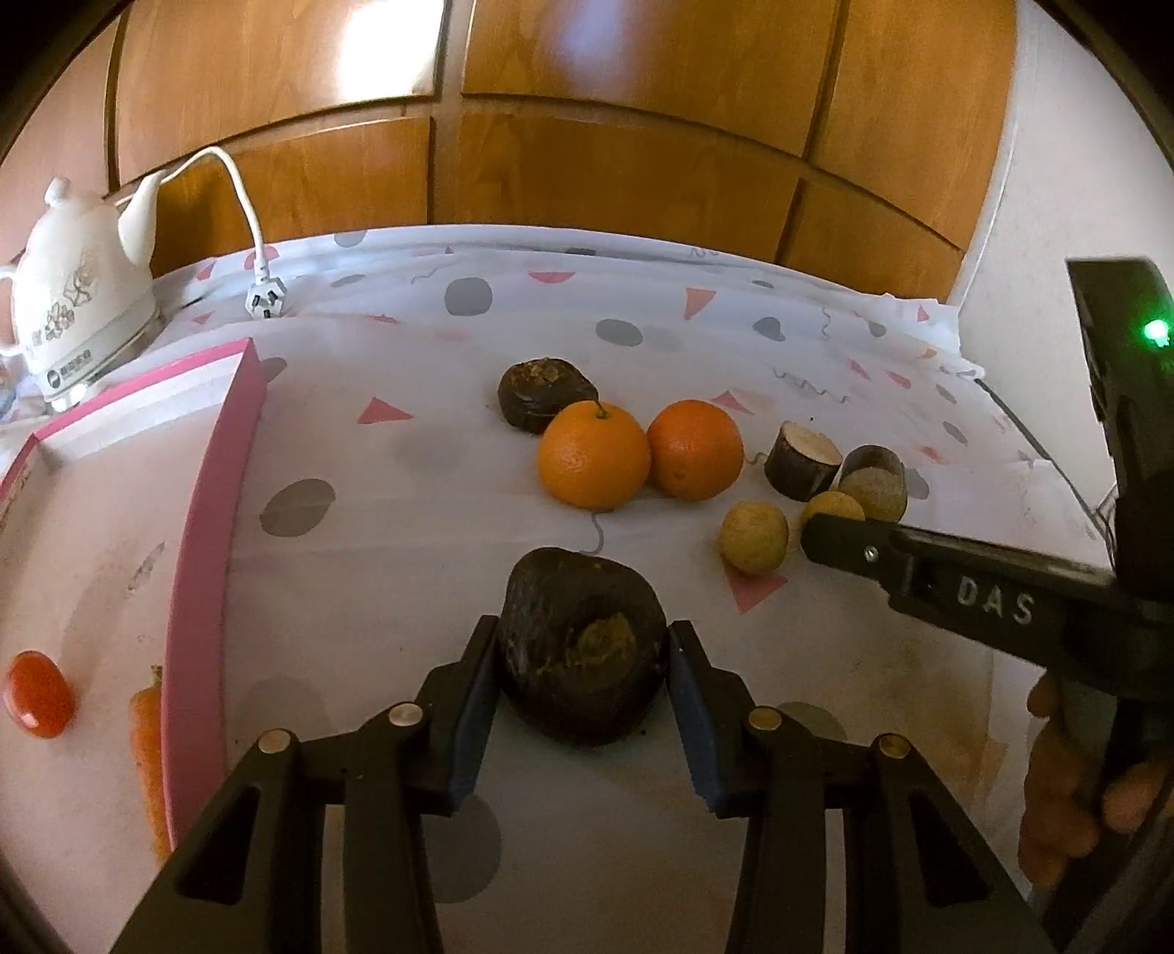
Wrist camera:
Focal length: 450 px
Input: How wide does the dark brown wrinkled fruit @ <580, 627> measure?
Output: 4.2cm
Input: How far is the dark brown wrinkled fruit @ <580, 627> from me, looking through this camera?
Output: 10.0cm
